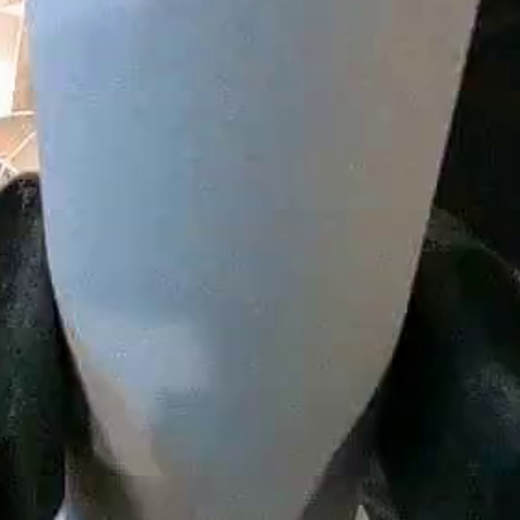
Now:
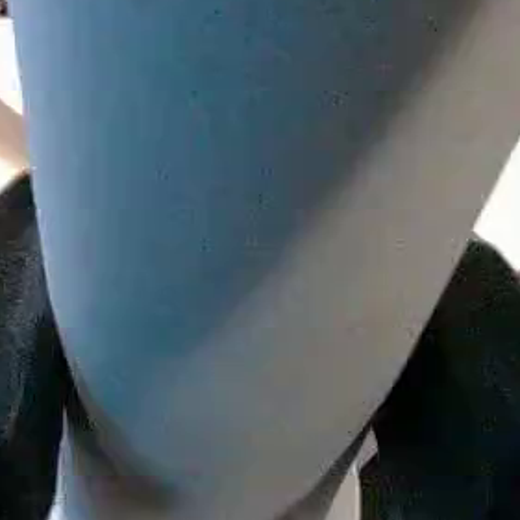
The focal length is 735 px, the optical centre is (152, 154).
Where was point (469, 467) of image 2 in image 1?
on the gripper
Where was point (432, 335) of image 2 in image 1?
on the gripper
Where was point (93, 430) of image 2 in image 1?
on the gripper
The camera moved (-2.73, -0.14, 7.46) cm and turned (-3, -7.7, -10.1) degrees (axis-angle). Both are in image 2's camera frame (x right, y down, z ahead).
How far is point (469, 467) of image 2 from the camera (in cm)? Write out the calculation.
Same point in image 1: it moves with the camera, so can't triangulate
Depth: about 6.7 cm
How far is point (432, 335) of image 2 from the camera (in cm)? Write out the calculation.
Same point in image 1: it moves with the camera, so can't triangulate
Depth: about 7.3 cm
